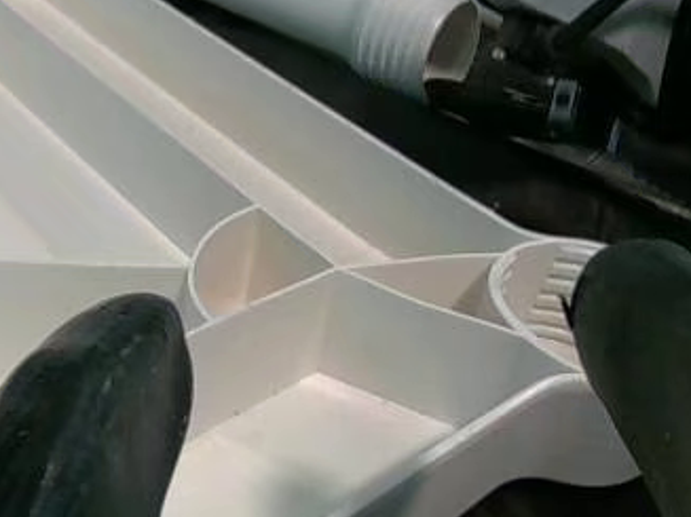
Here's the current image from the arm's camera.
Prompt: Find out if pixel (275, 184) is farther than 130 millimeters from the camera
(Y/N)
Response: Y

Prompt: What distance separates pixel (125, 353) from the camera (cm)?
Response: 8.0 centimeters, roughly.

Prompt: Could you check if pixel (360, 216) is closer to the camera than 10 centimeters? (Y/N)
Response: N

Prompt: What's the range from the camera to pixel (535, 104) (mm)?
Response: 304 millimeters or so.

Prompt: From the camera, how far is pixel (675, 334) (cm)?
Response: It's 8.4 centimeters away.

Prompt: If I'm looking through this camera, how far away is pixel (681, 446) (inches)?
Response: Its depth is about 3.2 inches.

